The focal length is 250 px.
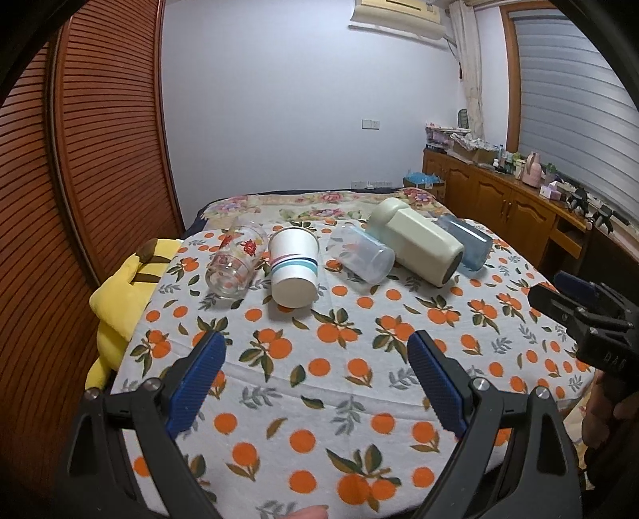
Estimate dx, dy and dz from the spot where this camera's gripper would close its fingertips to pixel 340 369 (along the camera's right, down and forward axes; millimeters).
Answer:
(23, 65, 88)

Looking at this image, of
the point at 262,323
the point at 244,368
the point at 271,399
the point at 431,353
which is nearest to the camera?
the point at 431,353

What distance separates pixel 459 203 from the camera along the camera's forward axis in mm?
1741

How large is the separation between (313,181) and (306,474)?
2.262m

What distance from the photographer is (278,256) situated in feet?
0.939

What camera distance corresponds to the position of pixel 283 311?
11.15 inches

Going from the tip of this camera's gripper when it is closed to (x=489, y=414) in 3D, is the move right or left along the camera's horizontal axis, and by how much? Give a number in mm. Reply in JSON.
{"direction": "right", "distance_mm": 53}

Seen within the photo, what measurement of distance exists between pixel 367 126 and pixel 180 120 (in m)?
1.696

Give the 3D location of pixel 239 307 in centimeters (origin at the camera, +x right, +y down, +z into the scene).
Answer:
(-9.5, 5.2, 28.7)

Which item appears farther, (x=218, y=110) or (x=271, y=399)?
(x=218, y=110)

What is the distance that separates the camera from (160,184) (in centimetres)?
96.4

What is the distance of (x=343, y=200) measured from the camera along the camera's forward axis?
54.34 inches

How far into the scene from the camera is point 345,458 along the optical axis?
0.146m

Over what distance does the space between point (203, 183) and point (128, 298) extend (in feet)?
6.341

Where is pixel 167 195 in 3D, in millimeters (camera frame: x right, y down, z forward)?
(-761, -355, 1041)

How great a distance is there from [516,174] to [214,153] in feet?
8.124

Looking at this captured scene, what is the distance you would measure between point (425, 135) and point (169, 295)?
8.420ft

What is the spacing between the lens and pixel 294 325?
0.874 feet

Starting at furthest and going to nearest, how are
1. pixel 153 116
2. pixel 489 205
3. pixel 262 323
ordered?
pixel 489 205
pixel 153 116
pixel 262 323

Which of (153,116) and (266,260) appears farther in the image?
(153,116)

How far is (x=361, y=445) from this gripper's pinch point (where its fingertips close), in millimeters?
116

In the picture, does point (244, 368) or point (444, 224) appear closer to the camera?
point (244, 368)

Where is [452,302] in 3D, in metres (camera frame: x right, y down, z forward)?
(0.182, 0.049, 0.293)

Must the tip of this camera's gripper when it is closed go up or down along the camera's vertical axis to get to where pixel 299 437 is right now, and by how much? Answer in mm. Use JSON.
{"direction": "down", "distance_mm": 103}

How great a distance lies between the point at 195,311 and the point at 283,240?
0.144 m

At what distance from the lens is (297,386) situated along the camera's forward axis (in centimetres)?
20.2

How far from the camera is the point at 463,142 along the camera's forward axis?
58.84 inches
